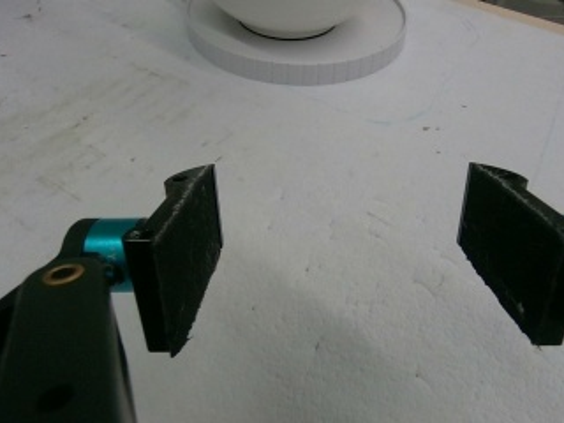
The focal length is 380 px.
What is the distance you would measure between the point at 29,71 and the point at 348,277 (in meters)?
0.245

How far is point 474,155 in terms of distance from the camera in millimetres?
207

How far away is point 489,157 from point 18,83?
28.6cm

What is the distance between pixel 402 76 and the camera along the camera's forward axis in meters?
0.256

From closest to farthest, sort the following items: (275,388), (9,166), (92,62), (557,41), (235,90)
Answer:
(275,388), (9,166), (235,90), (92,62), (557,41)

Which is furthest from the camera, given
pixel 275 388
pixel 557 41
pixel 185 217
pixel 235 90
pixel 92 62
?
pixel 557 41

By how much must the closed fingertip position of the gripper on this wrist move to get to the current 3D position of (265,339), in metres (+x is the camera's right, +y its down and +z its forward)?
(-0.023, 0.041, 0.033)

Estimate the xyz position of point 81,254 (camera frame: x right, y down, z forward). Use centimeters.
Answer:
(-4.1, 0.9, 8.1)

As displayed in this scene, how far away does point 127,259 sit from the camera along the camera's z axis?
0.247ft

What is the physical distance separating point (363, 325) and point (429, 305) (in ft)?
0.094

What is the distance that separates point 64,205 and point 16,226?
20 millimetres

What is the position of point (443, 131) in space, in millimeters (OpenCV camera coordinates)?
(95, -47, 220)

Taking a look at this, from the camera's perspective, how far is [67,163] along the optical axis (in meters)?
0.204

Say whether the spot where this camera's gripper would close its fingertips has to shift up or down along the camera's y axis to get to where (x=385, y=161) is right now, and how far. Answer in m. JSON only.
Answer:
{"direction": "up", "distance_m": 0.034}

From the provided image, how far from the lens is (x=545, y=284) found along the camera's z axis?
75 millimetres

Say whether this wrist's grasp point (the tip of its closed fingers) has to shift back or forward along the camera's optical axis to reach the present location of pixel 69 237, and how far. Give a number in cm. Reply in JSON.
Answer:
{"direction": "back", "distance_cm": 2.7}

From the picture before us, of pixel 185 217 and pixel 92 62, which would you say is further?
pixel 92 62

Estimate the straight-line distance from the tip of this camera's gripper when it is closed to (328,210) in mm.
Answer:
72

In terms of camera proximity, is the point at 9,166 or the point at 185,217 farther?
the point at 9,166

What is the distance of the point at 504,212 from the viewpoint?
0.289 feet

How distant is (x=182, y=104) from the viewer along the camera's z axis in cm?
23.5

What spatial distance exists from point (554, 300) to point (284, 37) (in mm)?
234

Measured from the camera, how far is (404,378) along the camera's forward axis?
0.134 metres

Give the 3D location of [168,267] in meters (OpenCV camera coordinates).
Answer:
(-0.023, 0.011, 0.079)

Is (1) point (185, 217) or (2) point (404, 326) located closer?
(1) point (185, 217)

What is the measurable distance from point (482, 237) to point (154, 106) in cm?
20.0

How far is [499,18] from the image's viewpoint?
1.035ft
